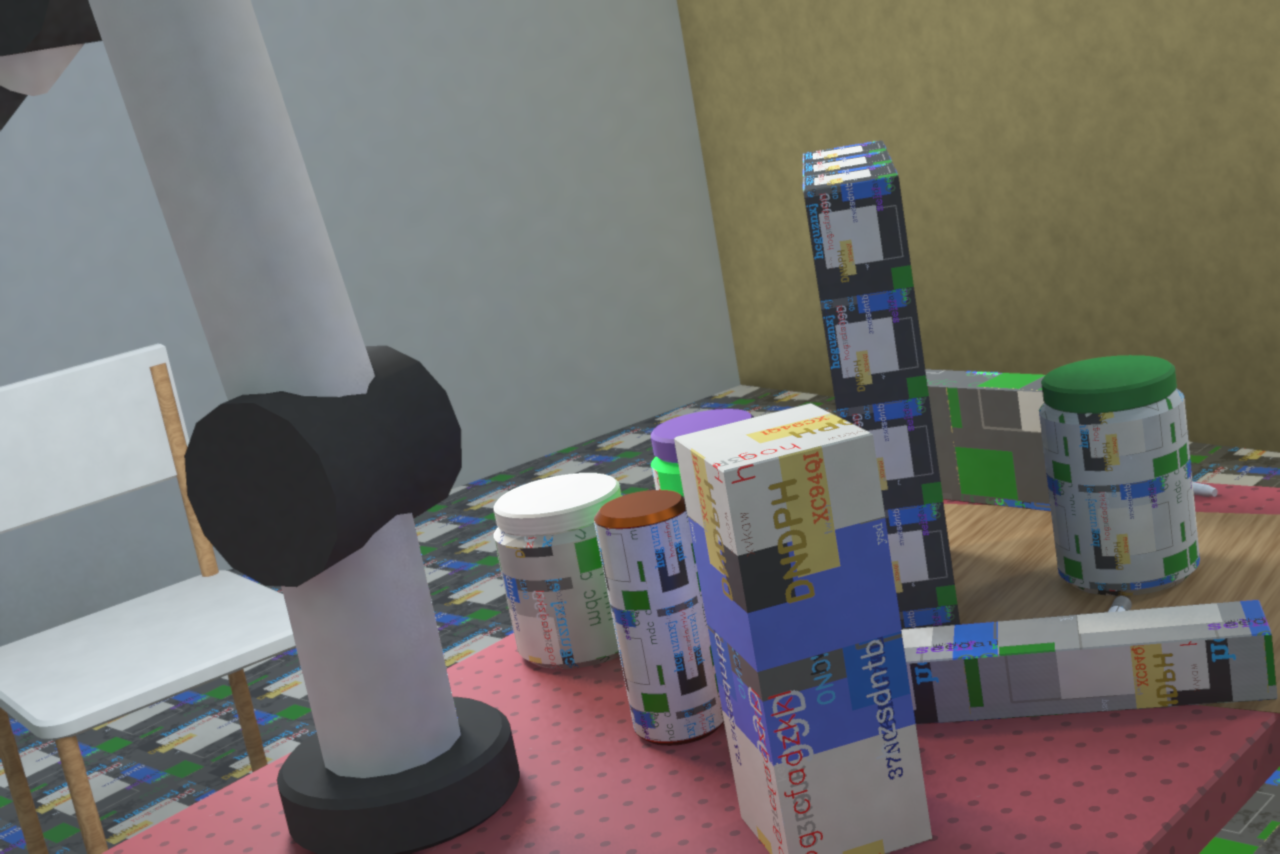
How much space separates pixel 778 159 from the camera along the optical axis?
16.080 feet

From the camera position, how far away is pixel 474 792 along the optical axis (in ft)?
2.851

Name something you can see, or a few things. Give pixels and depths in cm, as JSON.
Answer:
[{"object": "can", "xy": [659, 617], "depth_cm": 90.4}, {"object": "box", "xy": [882, 361], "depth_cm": 93.4}]

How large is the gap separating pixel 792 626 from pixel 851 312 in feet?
0.805

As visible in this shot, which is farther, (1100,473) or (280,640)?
(280,640)

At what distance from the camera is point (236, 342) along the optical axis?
825mm

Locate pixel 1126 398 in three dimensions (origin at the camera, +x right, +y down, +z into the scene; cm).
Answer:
(28.4, -1.7, 98.1)

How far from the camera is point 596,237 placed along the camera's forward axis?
4974 millimetres

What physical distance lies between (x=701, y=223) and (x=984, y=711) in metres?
4.382

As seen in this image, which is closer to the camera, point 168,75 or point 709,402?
point 168,75

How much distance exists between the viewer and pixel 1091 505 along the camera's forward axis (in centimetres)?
100.3

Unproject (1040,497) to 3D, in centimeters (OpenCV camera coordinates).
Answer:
(28.2, 5.0, 118.5)

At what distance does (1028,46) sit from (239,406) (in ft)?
11.663

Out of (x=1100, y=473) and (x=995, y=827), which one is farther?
(x=1100, y=473)

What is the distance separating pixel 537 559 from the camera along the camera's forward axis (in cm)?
103.7

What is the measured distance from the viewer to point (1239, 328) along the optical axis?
381.6 cm

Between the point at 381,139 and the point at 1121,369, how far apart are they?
12.207 ft

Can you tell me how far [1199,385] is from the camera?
3949 mm
